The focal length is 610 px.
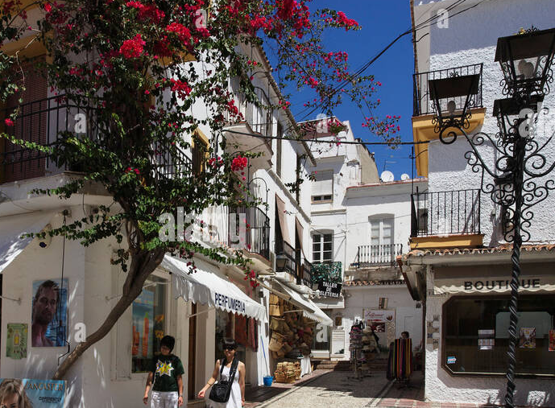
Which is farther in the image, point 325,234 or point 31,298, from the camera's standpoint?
point 325,234

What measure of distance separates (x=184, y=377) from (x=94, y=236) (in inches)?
256

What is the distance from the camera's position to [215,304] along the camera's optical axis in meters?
9.37

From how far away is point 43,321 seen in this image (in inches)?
314

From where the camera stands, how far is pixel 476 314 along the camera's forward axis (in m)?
15.0

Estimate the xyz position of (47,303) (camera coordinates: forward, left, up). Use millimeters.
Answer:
(8022, 3147, -1363)

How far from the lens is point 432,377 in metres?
14.7

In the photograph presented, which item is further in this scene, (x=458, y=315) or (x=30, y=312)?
(x=458, y=315)

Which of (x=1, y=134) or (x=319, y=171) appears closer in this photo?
(x=1, y=134)

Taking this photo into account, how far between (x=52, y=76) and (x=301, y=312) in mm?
15845

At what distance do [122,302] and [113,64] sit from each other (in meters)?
2.87

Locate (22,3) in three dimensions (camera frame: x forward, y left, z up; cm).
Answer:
(908, 381, 298)

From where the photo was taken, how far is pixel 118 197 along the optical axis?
281 inches

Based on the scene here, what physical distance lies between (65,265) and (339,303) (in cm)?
2284

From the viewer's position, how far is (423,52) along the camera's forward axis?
18.8 metres

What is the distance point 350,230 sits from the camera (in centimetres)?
3134

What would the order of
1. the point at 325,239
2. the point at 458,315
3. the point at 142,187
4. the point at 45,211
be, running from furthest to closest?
the point at 325,239 → the point at 458,315 → the point at 45,211 → the point at 142,187

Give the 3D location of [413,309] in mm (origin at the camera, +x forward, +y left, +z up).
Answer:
(29236, -6282, -4984)

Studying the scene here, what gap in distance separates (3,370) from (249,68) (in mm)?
5485

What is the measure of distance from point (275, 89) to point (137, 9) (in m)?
3.51

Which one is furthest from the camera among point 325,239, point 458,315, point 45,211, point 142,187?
point 325,239

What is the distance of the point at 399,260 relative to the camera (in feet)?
53.8

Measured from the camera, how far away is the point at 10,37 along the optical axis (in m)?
8.25
